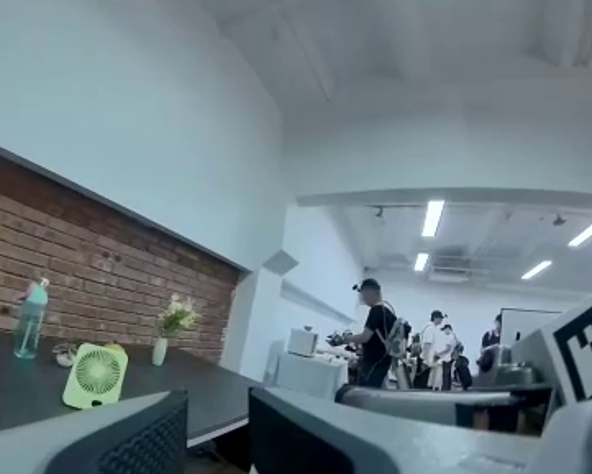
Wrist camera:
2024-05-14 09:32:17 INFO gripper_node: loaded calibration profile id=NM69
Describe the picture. A room with a dark table by a brick wall holding a bottle, a green fan and a vase of flowers, with several people standing in the background.
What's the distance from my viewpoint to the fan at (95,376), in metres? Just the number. 0.41
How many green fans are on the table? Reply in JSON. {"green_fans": 1}
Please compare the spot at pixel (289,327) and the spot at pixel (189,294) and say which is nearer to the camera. spot at pixel (189,294)
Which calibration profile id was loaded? Profile id NM69
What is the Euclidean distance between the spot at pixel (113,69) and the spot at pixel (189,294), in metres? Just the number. 1.38
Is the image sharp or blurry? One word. Blurry
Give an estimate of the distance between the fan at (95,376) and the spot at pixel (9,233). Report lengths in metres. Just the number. 0.75
